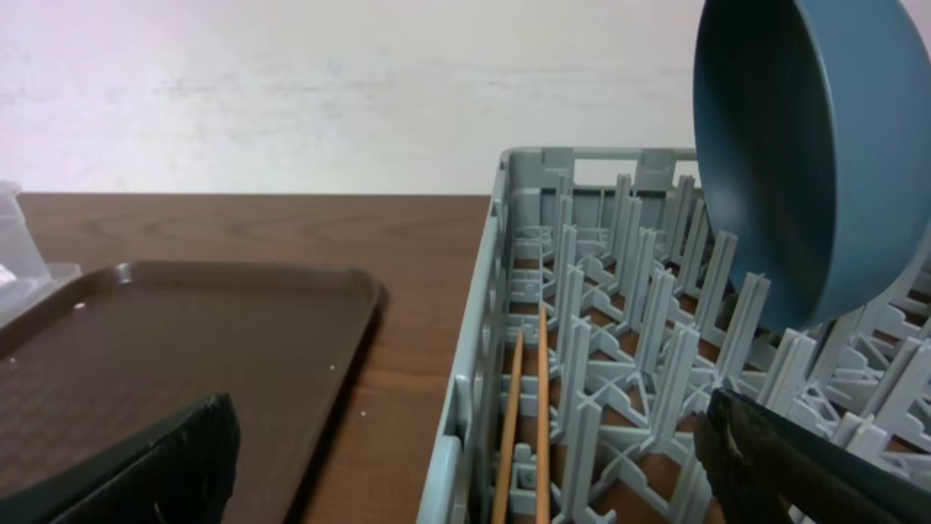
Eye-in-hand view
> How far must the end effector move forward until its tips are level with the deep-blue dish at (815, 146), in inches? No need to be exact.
~8 inches
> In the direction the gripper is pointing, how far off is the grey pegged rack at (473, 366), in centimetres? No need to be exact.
~10 centimetres
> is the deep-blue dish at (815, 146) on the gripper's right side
yes
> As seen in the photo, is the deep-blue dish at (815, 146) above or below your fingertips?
above
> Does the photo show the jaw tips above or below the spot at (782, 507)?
above
